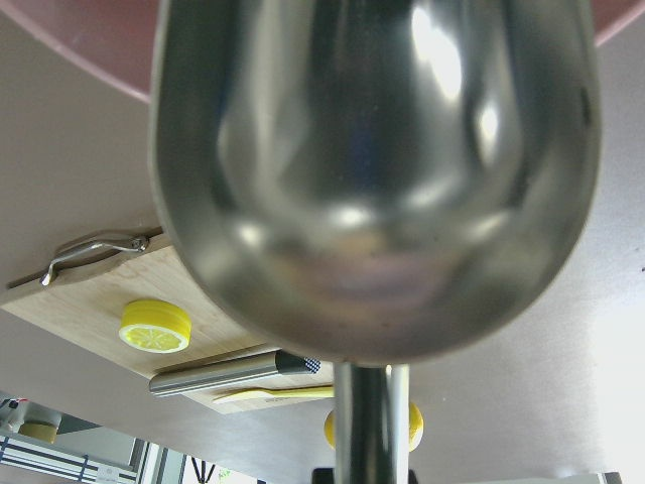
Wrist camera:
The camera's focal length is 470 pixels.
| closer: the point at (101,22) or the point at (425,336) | the point at (425,336) |
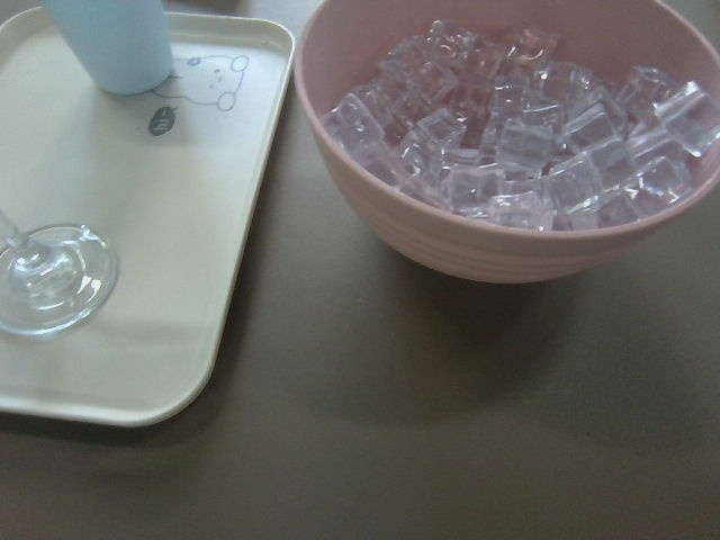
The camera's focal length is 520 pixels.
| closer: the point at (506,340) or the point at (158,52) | the point at (506,340) |
